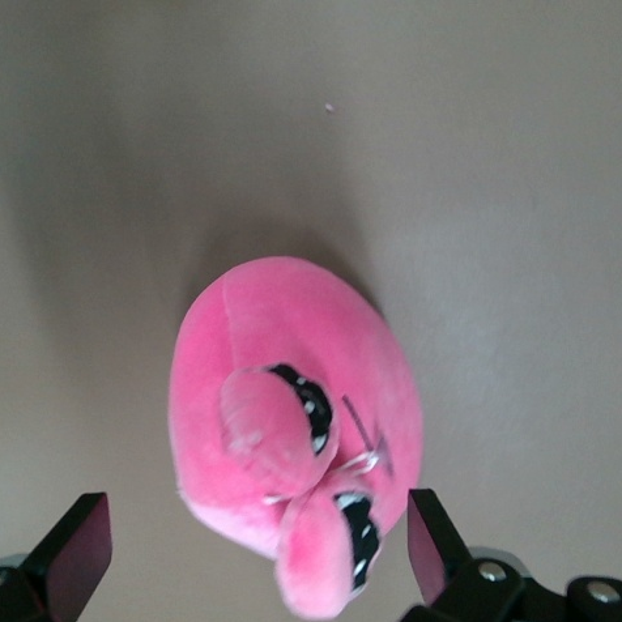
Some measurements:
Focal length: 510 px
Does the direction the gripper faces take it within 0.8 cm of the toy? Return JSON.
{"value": false}

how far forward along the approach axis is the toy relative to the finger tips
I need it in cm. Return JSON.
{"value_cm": 3}

